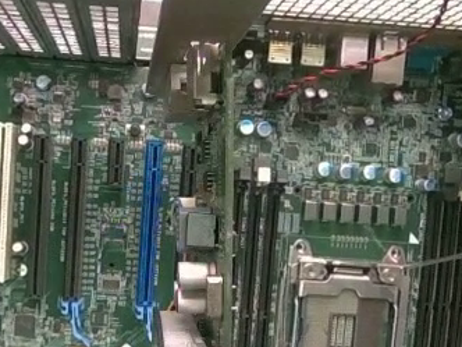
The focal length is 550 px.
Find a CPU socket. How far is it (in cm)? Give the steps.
Position in the image: (341, 322)
Edges: (276, 325), (403, 333)
Size in the image = √((403 - 276)² + (333 - 325)²) = 127 px
Real size ≈ 7.6 cm
Distance from the camera = focal length · real size / size in the image = 550 · 7.6 / 127 = 32.9 cm
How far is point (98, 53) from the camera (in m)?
0.287
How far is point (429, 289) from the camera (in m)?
0.313
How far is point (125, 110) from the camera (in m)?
0.305
